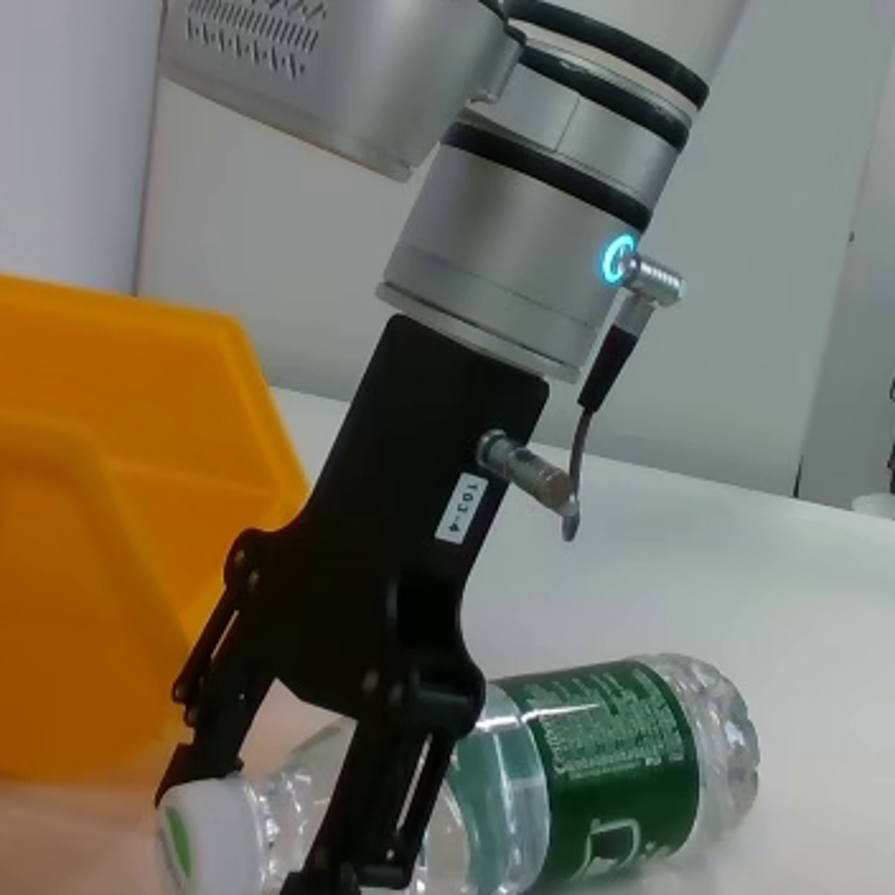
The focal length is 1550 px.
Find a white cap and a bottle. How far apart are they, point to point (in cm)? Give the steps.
White cap: pixel (214, 858), depth: about 39.0 cm
Bottle: pixel (603, 769), depth: about 43.8 cm
Offset in the image plane: about 10.0 cm
Depth offset = 43.8 - 39.0 = 4.8 cm
Total distance = sqrt(offset in the image plane^2 + depth offset^2) = sqrt(10.0^2 + 4.8^2) = 11.1 cm
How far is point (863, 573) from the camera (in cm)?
74.4
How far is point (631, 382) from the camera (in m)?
0.867
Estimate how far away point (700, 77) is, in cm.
37.2
